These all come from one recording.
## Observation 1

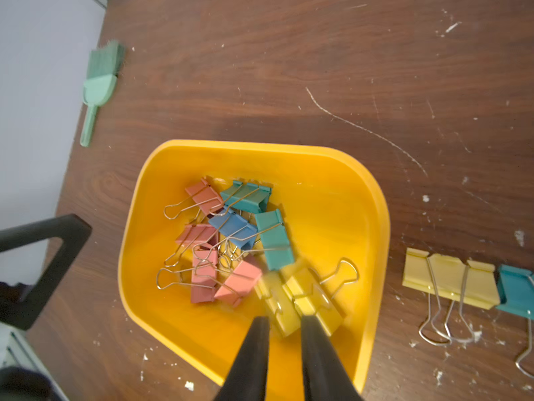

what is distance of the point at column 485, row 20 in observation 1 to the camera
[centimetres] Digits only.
17
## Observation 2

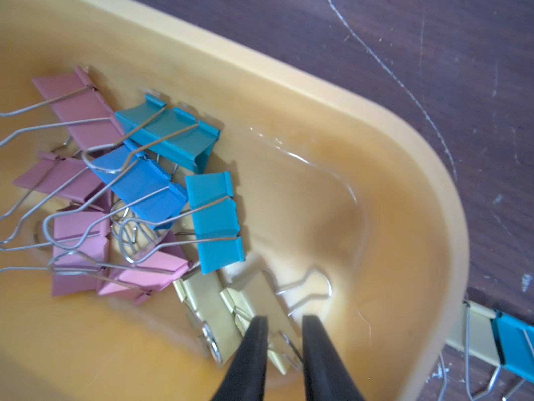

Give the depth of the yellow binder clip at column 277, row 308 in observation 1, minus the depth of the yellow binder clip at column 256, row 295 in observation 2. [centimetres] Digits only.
6
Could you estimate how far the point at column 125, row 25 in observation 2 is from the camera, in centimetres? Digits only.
9
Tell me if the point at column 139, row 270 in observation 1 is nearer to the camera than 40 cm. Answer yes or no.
Yes.
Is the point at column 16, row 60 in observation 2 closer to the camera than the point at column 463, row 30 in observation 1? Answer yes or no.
Yes.
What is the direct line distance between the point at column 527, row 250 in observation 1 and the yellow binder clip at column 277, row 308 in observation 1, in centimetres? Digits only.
18
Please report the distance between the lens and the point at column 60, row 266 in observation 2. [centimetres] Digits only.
15
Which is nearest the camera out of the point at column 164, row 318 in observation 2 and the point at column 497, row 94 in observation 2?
point at column 497, row 94 in observation 2
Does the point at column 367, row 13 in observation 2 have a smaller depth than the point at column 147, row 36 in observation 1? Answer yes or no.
Yes.
